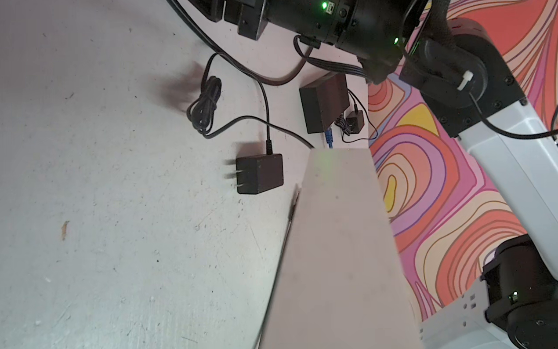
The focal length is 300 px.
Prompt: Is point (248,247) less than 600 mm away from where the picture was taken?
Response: yes

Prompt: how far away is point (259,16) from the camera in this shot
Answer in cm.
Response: 18.2

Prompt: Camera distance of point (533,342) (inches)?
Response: 10.6

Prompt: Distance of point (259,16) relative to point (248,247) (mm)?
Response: 227

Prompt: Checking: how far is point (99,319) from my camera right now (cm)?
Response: 21.9

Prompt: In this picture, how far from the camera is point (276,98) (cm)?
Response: 37.6

